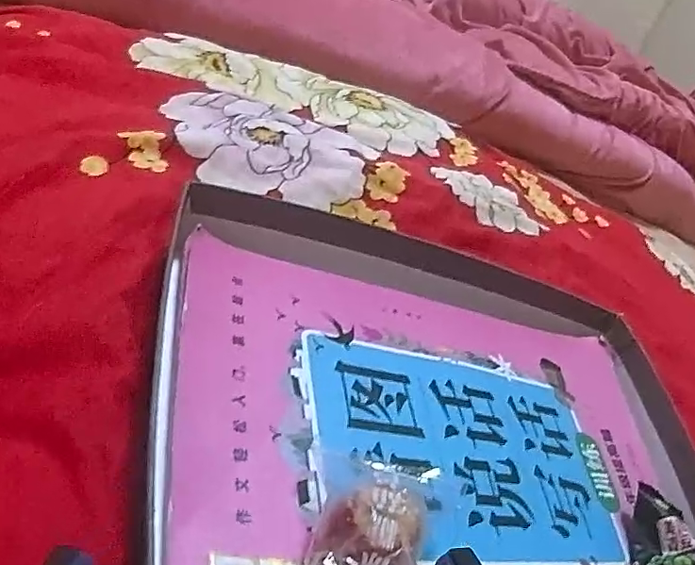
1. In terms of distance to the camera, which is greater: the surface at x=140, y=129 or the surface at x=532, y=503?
surface at x=140, y=129
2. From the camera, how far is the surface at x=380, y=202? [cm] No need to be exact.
41
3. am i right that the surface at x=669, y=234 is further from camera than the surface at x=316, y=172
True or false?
True.
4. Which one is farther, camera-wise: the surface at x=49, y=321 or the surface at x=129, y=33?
surface at x=129, y=33
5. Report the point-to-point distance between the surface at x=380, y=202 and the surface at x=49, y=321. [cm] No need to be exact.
25
